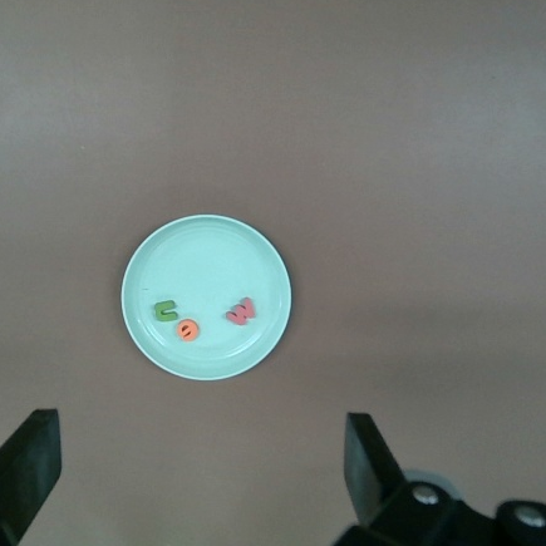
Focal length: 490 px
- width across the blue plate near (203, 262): 0.20 m.
